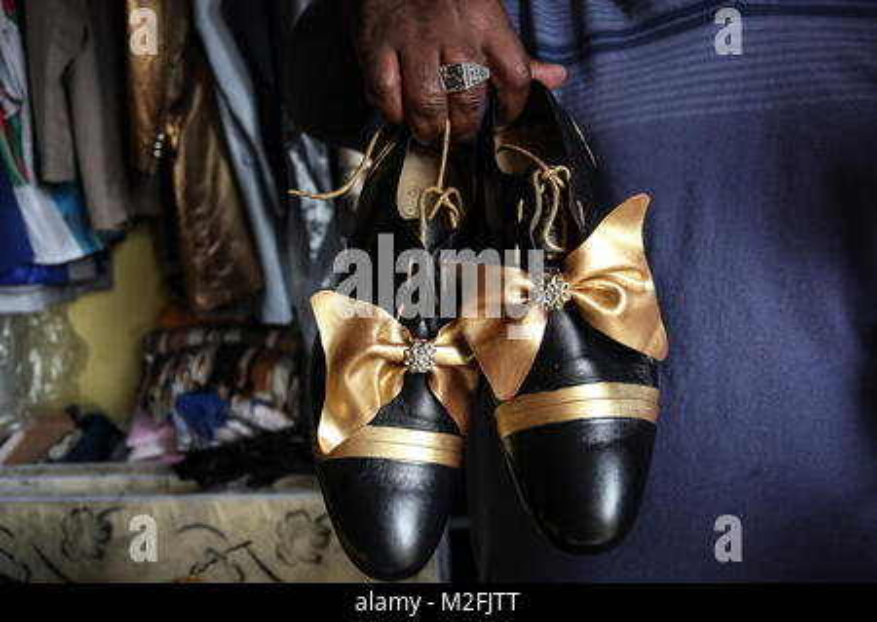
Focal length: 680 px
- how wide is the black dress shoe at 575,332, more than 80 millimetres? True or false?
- true
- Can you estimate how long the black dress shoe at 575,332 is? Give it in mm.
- 276 millimetres
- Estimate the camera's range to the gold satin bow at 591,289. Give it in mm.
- 401 millimetres
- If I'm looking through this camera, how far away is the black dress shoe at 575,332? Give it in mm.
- 404 millimetres
